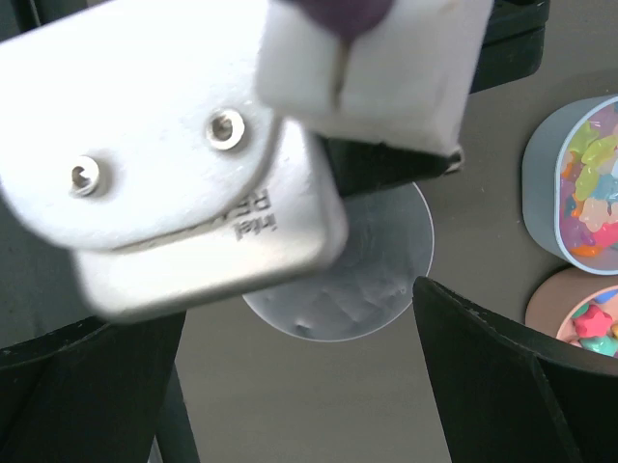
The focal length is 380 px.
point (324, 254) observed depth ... 1.9 inches
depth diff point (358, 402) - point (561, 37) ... 2.6 inches
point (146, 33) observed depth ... 1.9 inches
